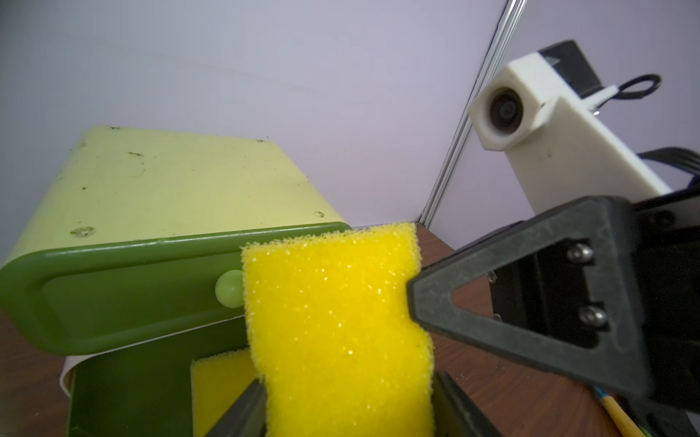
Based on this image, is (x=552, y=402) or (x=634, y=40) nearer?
(x=552, y=402)

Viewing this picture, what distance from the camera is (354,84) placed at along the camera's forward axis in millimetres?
472

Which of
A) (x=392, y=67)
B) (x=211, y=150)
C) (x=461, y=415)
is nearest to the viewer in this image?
(x=461, y=415)

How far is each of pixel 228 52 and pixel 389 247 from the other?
0.41 m

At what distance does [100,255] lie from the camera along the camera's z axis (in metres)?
0.12

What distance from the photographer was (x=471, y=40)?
557 mm

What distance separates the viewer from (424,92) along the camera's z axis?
1.855ft

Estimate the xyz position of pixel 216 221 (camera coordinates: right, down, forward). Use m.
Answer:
(-0.088, -0.008, 0.162)

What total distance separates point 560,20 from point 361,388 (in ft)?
2.42

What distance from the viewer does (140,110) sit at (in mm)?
337

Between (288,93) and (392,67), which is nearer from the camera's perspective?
(288,93)

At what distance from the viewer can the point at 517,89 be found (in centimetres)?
11.4

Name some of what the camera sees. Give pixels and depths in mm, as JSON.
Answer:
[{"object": "held sponge", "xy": [340, 321], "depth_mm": 77}]

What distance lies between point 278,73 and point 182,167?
0.27 m

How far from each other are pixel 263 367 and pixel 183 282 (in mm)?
106

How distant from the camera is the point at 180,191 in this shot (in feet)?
0.59

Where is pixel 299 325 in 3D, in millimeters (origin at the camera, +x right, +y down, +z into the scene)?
(-15, 26, 76)

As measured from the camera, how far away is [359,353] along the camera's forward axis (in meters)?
0.08
